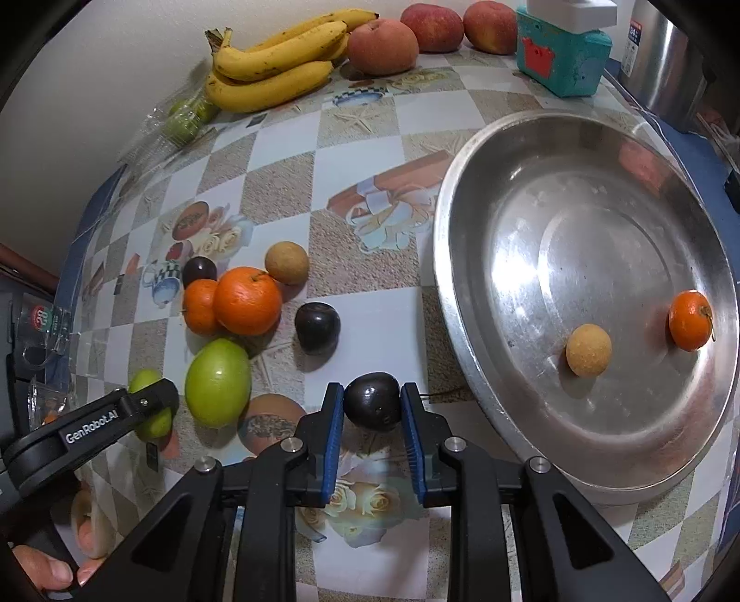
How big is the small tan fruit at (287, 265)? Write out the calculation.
Real size ≈ 2.4 cm
Edges: (287, 241), (287, 284)
Apparent size = 284 − 241 = 43 px
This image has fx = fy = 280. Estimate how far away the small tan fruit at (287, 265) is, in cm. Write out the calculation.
Distance from the camera = focal length × real size / apparent size = 280 × 2.4 / 43 = 15.6 cm
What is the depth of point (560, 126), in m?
0.123
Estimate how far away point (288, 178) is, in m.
0.192
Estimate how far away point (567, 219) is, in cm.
13.6
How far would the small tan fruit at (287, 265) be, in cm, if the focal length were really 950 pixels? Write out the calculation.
Distance from the camera = focal length × real size / apparent size = 950 × 2.4 / 43 = 53.0 cm
